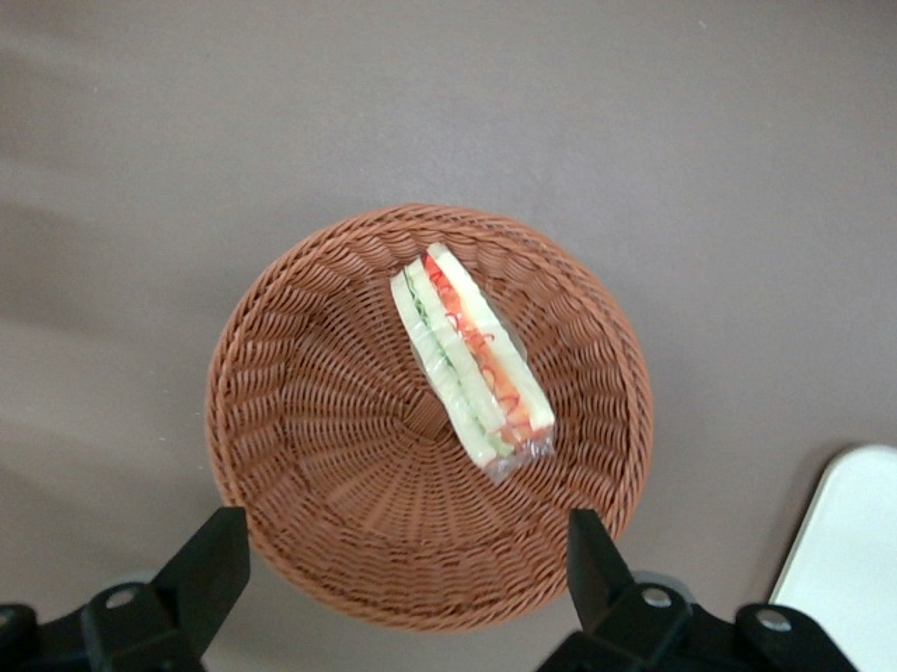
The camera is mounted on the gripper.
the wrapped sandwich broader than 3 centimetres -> yes
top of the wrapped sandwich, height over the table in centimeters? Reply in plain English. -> The top of the wrapped sandwich is 13.5 centimetres above the table.
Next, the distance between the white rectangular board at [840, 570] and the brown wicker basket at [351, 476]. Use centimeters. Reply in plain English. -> The actual distance between the white rectangular board at [840, 570] and the brown wicker basket at [351, 476] is close to 38.6 centimetres.
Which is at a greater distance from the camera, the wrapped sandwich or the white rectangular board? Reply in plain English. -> Between the white rectangular board and the wrapped sandwich, the one that lies farther from the camera is the white rectangular board.
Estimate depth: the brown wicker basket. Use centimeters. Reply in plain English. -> The brown wicker basket lies at roughly 40.4 centimetres from the camera.
